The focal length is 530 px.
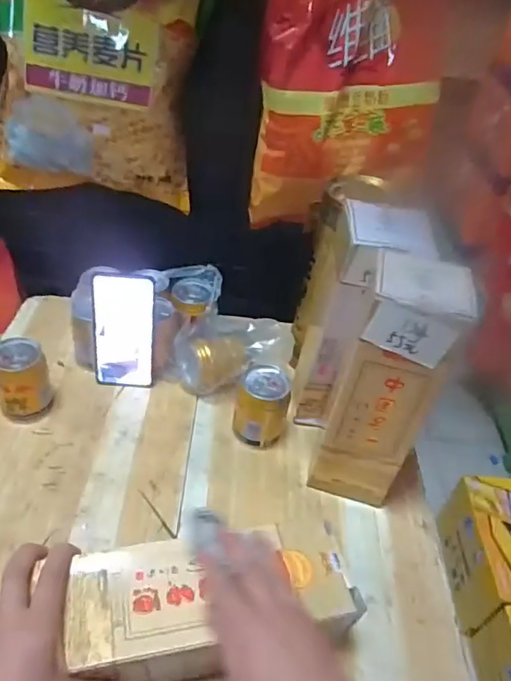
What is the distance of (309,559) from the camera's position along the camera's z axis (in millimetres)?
473

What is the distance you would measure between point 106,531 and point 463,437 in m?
1.180

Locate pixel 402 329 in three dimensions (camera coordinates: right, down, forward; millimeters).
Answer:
(130, -10, 478)

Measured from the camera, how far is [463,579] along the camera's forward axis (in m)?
1.092

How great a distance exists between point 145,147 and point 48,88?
5.15 inches

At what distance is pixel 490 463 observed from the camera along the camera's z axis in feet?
4.736

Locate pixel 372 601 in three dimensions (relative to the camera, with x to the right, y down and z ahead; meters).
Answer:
(0.118, 0.264, 0.536)

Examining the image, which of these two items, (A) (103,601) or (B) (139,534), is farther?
(B) (139,534)

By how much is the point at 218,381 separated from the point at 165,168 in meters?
0.297

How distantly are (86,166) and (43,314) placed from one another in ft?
0.771

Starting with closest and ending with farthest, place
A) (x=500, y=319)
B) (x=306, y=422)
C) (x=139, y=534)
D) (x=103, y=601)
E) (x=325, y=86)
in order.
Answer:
(x=103, y=601) → (x=139, y=534) → (x=325, y=86) → (x=306, y=422) → (x=500, y=319)

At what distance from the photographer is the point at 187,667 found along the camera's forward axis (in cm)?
46.7

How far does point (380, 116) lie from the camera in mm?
682

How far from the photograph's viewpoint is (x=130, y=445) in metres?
0.646

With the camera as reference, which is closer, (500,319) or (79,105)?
(79,105)

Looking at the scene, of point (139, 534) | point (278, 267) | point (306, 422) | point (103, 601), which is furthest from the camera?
point (278, 267)

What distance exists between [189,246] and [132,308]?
33.1cm

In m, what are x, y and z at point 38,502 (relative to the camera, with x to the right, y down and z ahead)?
(-0.241, 0.180, 0.576)

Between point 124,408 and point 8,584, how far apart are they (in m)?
0.305

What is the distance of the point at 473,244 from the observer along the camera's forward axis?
177.2cm

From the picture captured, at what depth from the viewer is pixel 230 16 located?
788mm

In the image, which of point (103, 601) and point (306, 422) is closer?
point (103, 601)

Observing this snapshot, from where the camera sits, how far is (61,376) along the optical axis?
718 mm
